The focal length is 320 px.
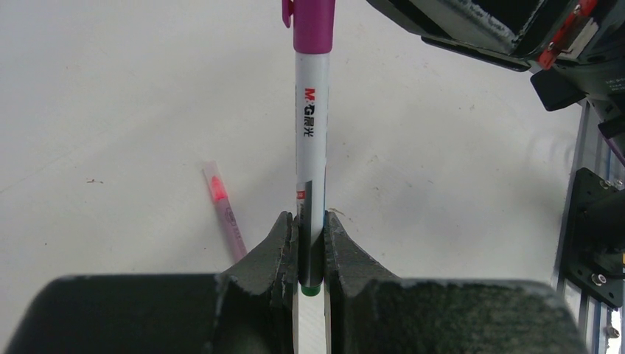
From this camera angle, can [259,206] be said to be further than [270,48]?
No

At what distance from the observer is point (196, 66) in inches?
14.16

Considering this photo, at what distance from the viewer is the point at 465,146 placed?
0.42 m

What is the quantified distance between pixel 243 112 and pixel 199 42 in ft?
0.38

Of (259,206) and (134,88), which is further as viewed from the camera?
(134,88)

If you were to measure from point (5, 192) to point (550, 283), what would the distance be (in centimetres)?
52.0

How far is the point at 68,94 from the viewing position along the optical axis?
299mm

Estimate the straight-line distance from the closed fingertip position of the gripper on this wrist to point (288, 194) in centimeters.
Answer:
16.4

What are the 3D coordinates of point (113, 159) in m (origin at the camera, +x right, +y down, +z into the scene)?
(-0.179, -0.017, 0.280)

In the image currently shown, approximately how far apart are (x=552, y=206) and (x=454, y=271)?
0.20 metres

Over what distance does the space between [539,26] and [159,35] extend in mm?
391

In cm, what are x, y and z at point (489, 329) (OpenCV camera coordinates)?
(1.7, 1.4, 3.1)

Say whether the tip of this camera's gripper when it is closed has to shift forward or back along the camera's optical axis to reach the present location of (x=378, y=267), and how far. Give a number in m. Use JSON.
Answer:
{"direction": "back", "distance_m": 0.062}

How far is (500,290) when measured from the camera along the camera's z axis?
0.03 m

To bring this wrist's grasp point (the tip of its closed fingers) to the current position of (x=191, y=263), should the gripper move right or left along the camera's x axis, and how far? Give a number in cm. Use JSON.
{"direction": "left", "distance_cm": 9.9}

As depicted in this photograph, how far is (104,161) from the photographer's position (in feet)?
0.91

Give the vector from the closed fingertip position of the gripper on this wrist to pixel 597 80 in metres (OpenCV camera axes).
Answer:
(0.139, -0.067, 0.006)

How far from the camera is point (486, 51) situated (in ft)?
0.33

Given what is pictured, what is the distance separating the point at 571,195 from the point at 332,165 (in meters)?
0.34

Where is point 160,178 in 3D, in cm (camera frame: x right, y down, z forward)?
(-13.9, -0.1, 28.3)

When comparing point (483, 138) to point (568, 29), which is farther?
point (483, 138)

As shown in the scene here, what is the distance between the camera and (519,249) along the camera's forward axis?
14.12 inches

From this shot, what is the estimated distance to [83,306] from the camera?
0.105 ft

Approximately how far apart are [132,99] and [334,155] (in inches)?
8.36

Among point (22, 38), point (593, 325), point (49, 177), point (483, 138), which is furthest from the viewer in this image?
point (483, 138)

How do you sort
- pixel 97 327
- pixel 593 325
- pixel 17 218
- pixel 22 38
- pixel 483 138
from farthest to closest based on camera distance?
pixel 483 138 → pixel 593 325 → pixel 22 38 → pixel 17 218 → pixel 97 327

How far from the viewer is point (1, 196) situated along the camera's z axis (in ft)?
0.79
